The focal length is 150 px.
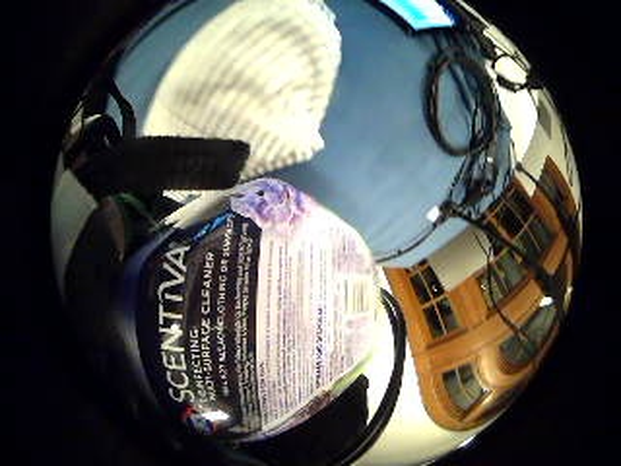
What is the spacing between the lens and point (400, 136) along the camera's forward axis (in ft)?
0.45

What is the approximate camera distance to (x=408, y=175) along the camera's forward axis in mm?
176

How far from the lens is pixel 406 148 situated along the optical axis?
14.7 cm

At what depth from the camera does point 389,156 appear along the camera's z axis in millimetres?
154

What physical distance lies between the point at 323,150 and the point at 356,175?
51 mm

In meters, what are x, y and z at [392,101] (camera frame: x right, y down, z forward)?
(0.079, -0.126, 0.109)

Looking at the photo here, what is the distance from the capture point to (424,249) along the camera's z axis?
36.3 centimetres

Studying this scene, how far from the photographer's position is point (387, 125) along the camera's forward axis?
12.7cm

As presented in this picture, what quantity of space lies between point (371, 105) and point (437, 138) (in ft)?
0.36

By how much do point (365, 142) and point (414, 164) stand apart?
0.267 feet

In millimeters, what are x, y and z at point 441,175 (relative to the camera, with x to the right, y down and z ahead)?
(200, -77, 178)

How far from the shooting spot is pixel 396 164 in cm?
16.3

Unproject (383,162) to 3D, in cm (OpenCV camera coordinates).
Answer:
(8.2, -7.6, 15.9)

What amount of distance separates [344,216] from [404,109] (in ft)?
0.53

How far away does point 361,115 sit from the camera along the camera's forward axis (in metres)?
0.12

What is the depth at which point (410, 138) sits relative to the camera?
0.14 metres

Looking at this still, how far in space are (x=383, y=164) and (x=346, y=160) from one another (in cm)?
4.9
